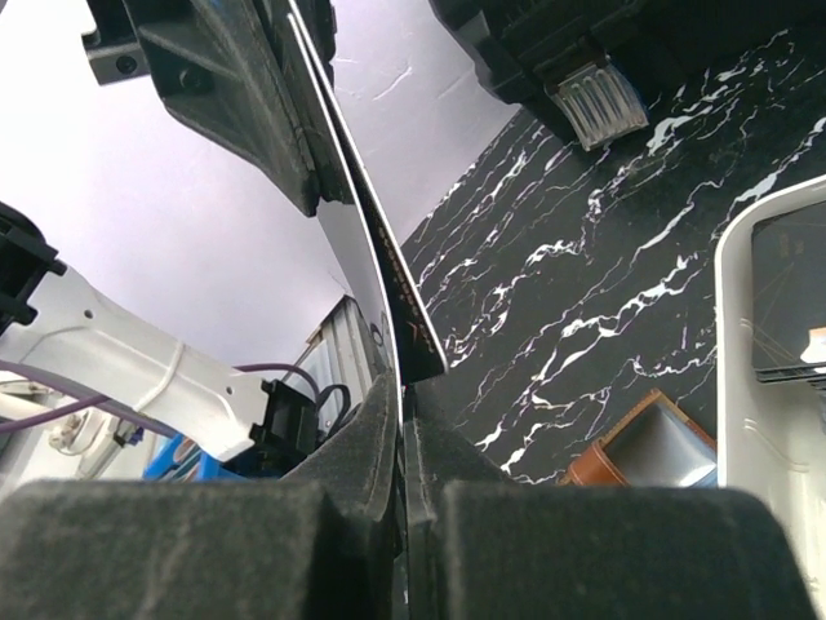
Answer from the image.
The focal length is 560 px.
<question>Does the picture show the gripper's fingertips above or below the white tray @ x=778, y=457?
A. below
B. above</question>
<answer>B</answer>
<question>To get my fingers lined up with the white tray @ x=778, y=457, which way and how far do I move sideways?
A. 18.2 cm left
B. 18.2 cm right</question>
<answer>B</answer>
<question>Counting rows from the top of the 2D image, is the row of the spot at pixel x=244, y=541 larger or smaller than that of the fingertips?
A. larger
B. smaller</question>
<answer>A</answer>
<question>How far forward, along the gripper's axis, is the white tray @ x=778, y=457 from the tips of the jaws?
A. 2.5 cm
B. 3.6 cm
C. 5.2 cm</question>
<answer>B</answer>
